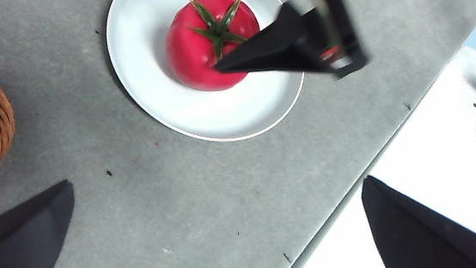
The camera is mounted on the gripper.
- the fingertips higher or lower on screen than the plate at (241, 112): lower
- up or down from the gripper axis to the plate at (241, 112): down
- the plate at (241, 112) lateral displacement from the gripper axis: 0.018 meters to the right
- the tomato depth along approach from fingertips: 0.207 meters
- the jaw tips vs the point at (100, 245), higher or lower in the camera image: higher
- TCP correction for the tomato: 0.005 meters to the left / 0.015 meters up
